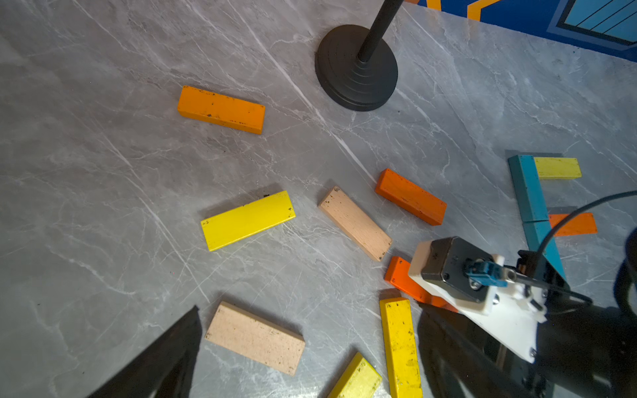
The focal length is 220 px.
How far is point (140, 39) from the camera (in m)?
0.25
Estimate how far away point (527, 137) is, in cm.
35.5
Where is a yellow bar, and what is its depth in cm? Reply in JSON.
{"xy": [556, 167], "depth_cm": 33.5}
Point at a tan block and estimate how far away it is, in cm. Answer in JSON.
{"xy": [255, 338], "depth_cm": 20.5}
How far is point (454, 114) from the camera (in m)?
0.33
